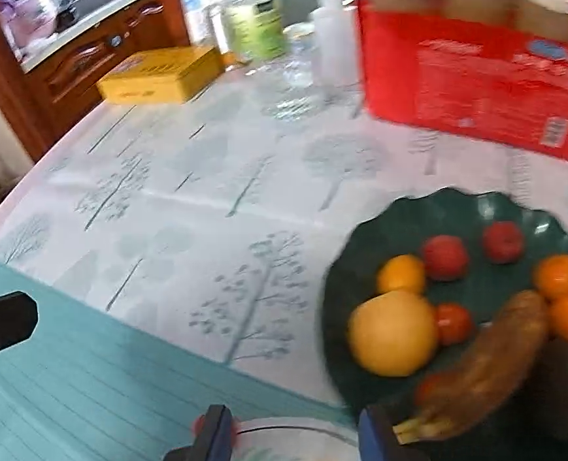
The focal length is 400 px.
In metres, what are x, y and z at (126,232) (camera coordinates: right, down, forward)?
(-0.158, -0.003, 0.382)

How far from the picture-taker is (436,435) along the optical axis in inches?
6.59

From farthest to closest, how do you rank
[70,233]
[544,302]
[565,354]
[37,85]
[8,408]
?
[37,85]
[70,233]
[8,408]
[544,302]
[565,354]

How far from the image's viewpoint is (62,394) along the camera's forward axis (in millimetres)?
271

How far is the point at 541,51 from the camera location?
0.285m

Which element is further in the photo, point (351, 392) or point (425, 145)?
point (425, 145)

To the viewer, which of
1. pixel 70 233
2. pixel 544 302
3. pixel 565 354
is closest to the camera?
pixel 565 354

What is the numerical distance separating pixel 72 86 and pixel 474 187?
1.428 meters

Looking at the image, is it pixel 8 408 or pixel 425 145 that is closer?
pixel 8 408

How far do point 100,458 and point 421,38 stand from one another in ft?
1.451

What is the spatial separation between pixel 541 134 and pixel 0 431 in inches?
23.73

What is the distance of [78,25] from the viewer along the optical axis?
1.206 meters

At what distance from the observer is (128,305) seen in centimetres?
31.9

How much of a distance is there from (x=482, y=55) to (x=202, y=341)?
13.88 inches

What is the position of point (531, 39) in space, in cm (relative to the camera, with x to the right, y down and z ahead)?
(21.5, -18.6, 28.2)

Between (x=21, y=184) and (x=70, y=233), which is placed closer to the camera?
(x=70, y=233)

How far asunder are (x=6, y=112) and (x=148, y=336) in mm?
1197

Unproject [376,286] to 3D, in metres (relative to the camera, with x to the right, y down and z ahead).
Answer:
(0.067, 0.039, 0.280)

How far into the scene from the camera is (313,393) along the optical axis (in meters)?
0.245

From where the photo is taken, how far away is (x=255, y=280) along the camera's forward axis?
1.035 feet

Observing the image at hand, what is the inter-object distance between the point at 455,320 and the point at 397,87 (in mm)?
261

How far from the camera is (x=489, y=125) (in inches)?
14.94

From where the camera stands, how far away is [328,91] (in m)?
0.504
